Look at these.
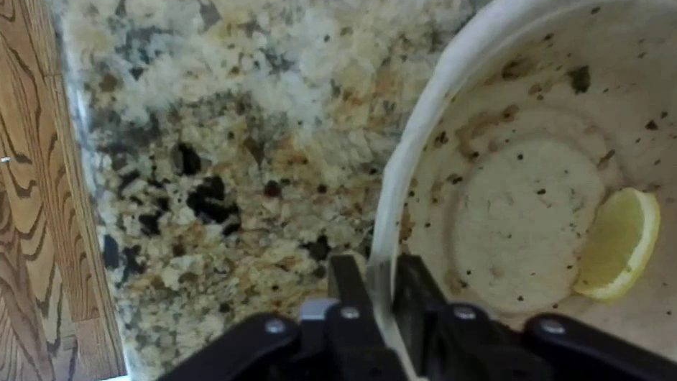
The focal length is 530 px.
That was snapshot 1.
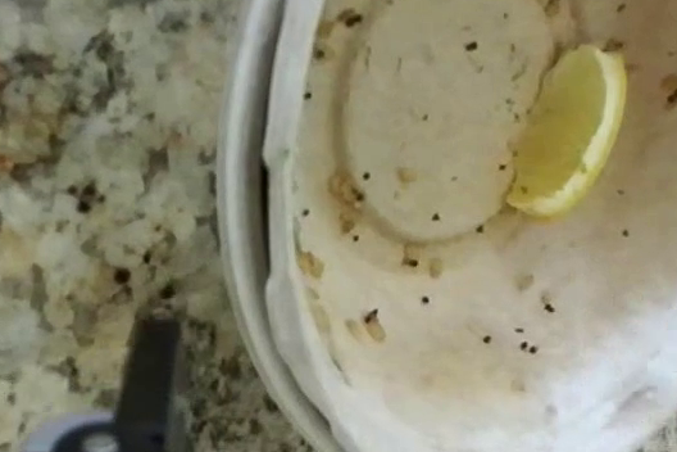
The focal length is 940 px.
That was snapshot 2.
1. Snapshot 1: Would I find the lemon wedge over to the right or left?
right
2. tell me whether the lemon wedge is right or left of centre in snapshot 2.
right
